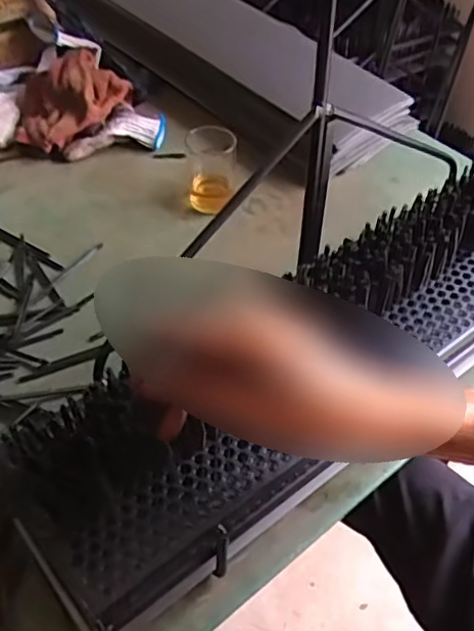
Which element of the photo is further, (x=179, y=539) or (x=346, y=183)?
(x=346, y=183)

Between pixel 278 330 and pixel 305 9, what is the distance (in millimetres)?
1153

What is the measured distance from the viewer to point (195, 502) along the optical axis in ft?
1.294

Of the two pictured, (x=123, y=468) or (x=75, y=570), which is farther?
(x=123, y=468)

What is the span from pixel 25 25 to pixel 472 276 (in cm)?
68.5

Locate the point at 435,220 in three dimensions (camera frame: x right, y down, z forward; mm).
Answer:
(175, -82, 527)

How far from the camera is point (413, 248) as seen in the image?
1.639 ft

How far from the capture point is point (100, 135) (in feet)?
2.628

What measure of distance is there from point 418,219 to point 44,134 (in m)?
0.501

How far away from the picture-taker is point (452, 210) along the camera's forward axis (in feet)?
1.760

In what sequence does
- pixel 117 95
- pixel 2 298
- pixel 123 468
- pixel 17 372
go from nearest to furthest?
1. pixel 123 468
2. pixel 17 372
3. pixel 2 298
4. pixel 117 95

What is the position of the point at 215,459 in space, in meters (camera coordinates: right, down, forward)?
(-0.014, 0.101, 0.413)

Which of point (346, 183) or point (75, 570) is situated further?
point (346, 183)

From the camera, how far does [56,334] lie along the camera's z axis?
1.985 feet

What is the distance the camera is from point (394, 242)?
1.662 feet

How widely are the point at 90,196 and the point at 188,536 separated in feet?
1.656

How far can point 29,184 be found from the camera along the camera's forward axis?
0.772 meters

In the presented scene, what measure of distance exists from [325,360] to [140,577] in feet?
0.588

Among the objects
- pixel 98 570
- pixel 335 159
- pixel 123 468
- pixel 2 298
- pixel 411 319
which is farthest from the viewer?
pixel 335 159

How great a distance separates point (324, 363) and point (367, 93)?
2.157 feet

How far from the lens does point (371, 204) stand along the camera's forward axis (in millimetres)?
753

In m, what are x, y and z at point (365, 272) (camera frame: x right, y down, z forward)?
(0.104, -0.033, 0.482)

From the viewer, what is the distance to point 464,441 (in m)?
0.343
